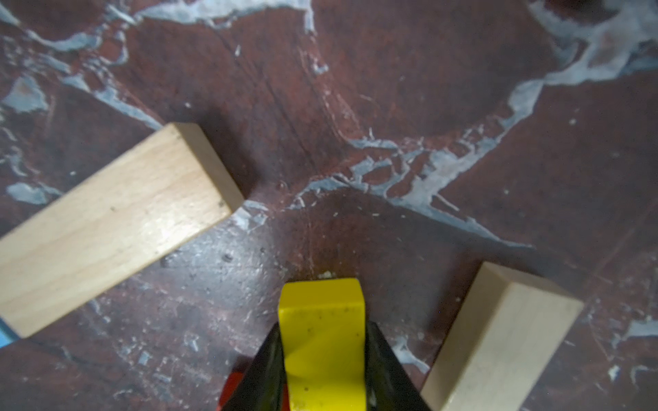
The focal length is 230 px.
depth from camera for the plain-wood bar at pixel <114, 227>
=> 0.07 m
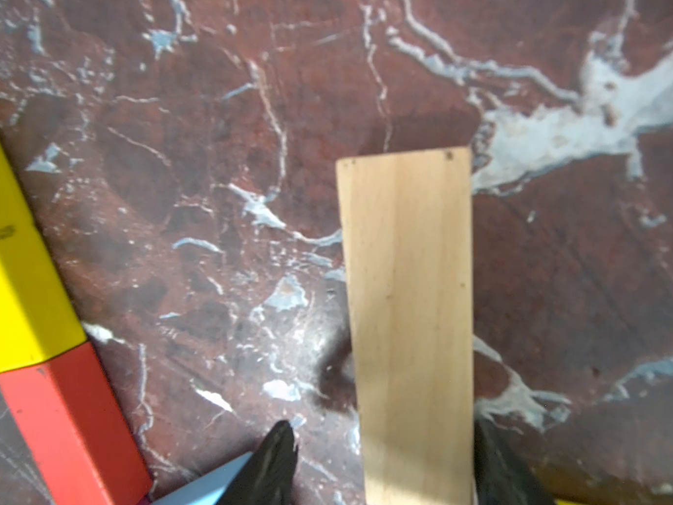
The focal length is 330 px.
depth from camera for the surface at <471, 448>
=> 0.08 m
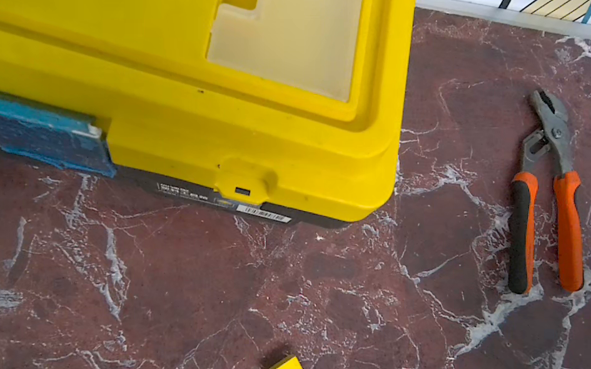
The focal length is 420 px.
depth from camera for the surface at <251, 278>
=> 0.35 m
